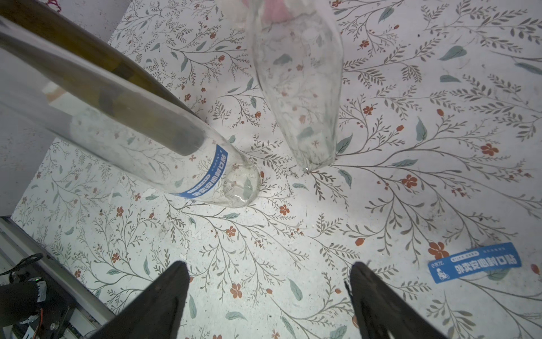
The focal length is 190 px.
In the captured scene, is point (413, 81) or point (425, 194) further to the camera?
point (413, 81)

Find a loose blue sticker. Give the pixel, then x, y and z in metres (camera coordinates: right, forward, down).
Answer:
(475, 263), at (0.220, 0.202, 0.097)

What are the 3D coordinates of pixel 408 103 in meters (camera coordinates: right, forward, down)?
(0.197, 0.267, -0.082)

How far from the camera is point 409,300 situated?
0.209 m

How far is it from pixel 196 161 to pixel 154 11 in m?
0.617

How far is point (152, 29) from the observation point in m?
0.522

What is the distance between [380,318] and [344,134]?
0.241 meters

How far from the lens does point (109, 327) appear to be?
0.059 meters

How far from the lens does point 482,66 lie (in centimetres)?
25.1

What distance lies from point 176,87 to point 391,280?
497 mm

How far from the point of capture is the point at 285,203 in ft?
0.919

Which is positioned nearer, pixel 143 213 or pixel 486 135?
pixel 486 135

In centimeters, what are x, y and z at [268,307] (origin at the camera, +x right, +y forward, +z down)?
(0.0, 24.9, 17.3)

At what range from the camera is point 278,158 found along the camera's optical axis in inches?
11.93

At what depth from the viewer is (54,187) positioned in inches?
18.13

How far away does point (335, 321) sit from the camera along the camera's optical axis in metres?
0.224

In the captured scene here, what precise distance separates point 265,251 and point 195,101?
0.307 m

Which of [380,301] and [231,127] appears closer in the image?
[380,301]
